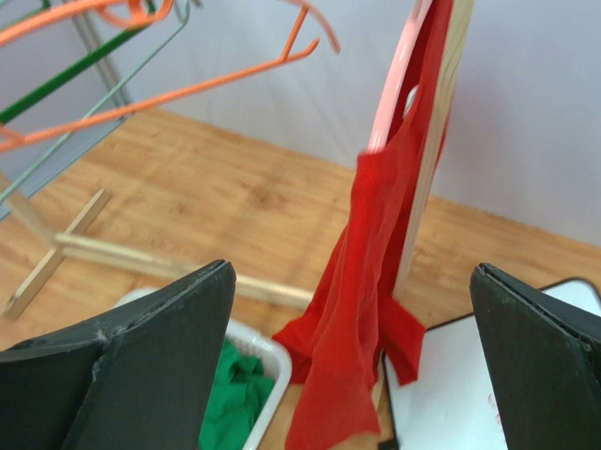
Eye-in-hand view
Need depth of the cloth near (243,386) from the camera. About 48.0 centimeters
What side-to-side motion aligns the claw with the cloth near (243,386)? Left by 13.1 centimeters
